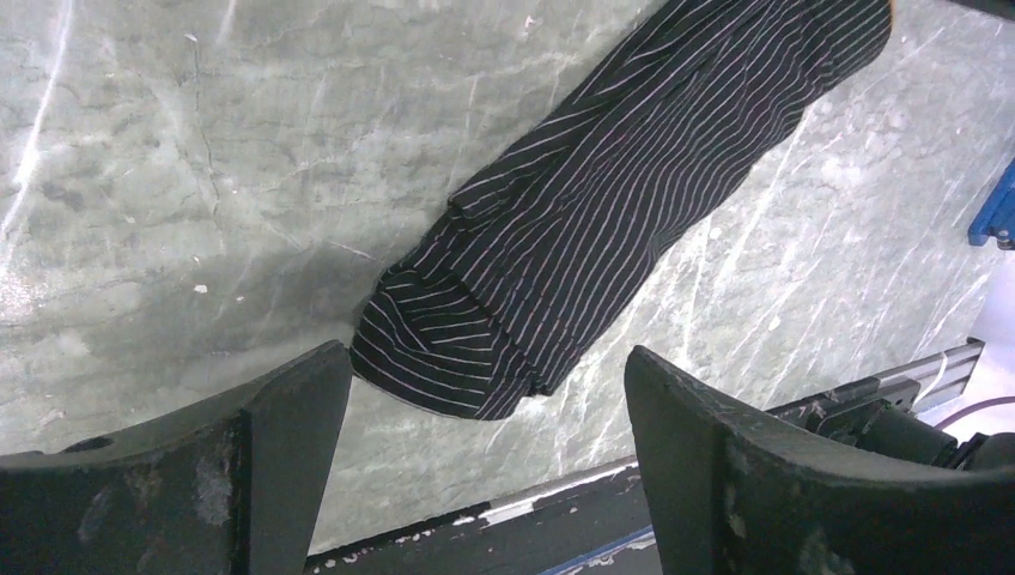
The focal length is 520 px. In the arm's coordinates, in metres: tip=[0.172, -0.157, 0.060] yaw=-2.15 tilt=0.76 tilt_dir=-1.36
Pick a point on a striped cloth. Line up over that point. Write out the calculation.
Striped cloth: at (487, 312)
Where the gripper would land: (425, 304)
Gap right in the image ≈ 0.021 m
Gap up in the image ≈ -0.004 m
Image right, in the arm's axes = (cos(yaw), sin(yaw)) = (cos(-2.15), sin(-2.15)) = (-0.547, -0.837)
Image up, in the arm's axes = (-sin(yaw), cos(yaw)) = (0.837, -0.547)
Move = gap right × image right + gap up × image up = 0.021 × (-0.547, -0.837) + (-0.004) × (0.837, -0.547) = (-0.015, -0.015) m
Goal = tip + move = (0.172, -0.157) + (-0.015, -0.015) = (0.157, -0.172) m
Length of the move = √((-0.015)² + (-0.015)²) = 0.021 m
Lined up to begin with (within 0.02 m)? 0.021 ≥ 0.02, so no
